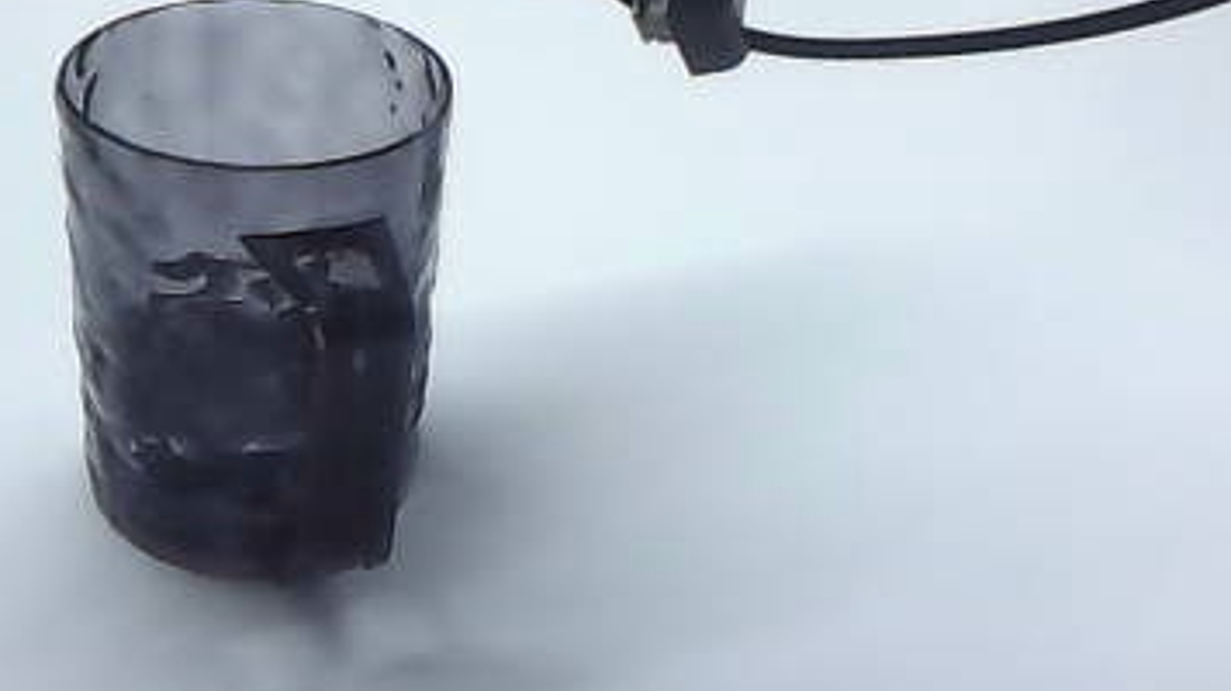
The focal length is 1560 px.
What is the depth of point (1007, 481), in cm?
37.0
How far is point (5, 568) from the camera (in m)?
0.32
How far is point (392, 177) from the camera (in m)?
0.29
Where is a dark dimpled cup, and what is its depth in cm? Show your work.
Pixel: (274, 457)
Edge pixels: (212, 570), (261, 2)
Apparent span = √((261 - 212)² + (570 - 2)²) = 570 px
Actual span ≈ 11.9 cm
Distance = focal length · actual span / apparent span = 1560 · 11.9 / 570 = 32.6 cm
